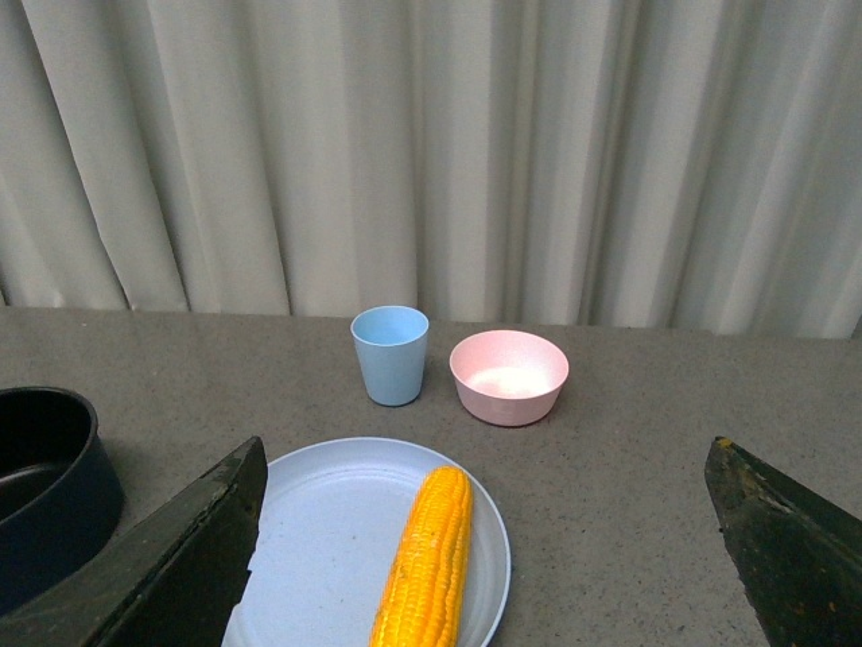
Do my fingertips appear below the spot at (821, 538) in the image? no
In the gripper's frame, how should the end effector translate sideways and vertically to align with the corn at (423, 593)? left: 1.3 cm, down: 22.5 cm
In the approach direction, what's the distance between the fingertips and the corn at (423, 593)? 12.1 cm
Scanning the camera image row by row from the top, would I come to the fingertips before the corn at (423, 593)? yes
